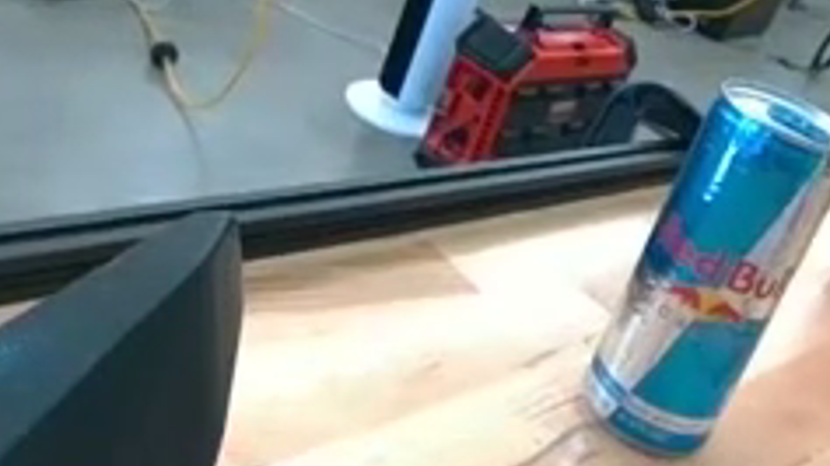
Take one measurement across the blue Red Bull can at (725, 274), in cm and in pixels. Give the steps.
Real size ≈ 5.0 cm
Edge pixels: (648, 236), (779, 302)
Apparent size = sqrt((779 - 648)^2 + (302 - 236)^2) = 147 px
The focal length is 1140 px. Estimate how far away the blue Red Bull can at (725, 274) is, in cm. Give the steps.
Depth = focal length * real size / apparent size = 1140 * 5.0 / 147 = 38.8 cm
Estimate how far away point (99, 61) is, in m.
2.454
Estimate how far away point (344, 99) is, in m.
2.719
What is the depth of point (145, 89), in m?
2.407
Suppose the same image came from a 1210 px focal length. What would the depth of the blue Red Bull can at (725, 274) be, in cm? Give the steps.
Depth = focal length * real size / apparent size = 1210 * 5.0 / 147 = 41.2 cm
